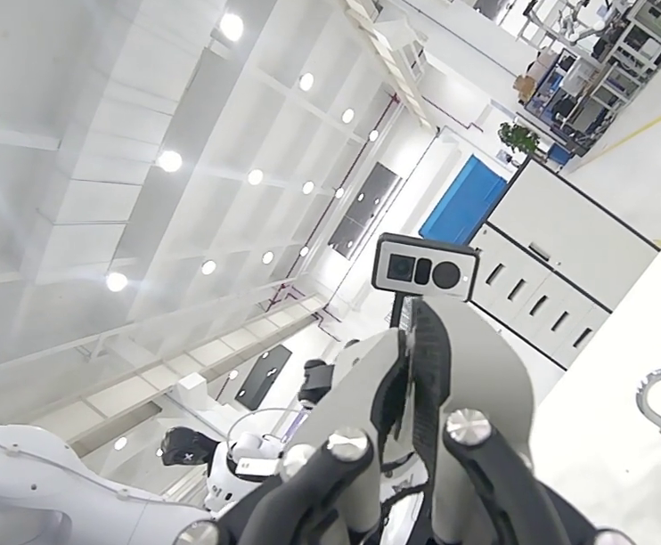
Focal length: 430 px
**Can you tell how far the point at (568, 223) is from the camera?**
I'd estimate 1.85 m.

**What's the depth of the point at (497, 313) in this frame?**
Roughly 2.07 m from the viewpoint.

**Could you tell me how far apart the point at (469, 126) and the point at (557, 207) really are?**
Around 4.85 m, point to point.

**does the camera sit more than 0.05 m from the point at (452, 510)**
yep

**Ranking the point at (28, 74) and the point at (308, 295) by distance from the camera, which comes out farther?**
The point at (308, 295) lies farther out.

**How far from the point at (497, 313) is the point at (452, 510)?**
Around 2.16 m.

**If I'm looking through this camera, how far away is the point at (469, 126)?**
Approximately 6.26 m.

